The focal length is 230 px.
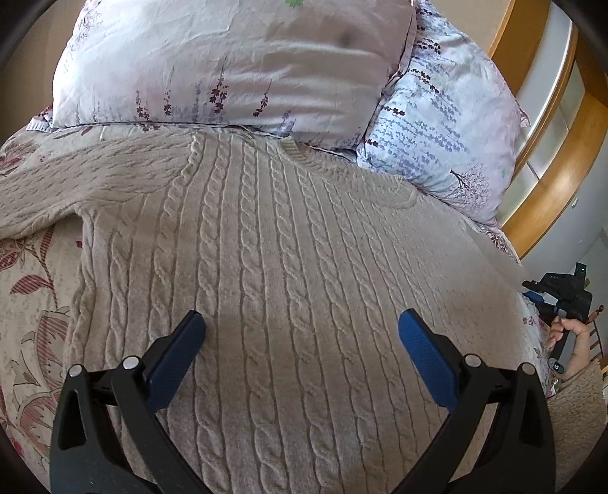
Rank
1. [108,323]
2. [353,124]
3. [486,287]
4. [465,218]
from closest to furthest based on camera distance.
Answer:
[108,323] < [486,287] < [353,124] < [465,218]

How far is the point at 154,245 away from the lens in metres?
0.12

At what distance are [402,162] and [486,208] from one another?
0.24 meters

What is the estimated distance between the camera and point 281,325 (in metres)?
0.12

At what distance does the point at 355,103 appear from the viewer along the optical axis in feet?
0.92

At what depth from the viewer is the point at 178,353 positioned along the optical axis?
0.08m

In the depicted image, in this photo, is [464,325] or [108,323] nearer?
[108,323]

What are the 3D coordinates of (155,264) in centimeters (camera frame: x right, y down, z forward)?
(-8.4, 0.9, 11.5)

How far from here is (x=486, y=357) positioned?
0.514ft

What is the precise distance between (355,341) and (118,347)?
133mm

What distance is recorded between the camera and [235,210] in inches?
6.81

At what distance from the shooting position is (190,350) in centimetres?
8.7

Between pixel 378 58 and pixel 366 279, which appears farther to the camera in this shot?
pixel 378 58

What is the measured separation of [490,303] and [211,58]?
43.7 cm

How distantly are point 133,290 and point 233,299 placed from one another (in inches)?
2.28

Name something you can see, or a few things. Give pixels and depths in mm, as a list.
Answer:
- sweater [289,258]: 160 mm
- pillows [236,65]: 194 mm

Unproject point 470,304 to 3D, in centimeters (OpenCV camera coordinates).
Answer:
(18.3, 6.1, 20.2)

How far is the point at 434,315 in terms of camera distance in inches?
6.77
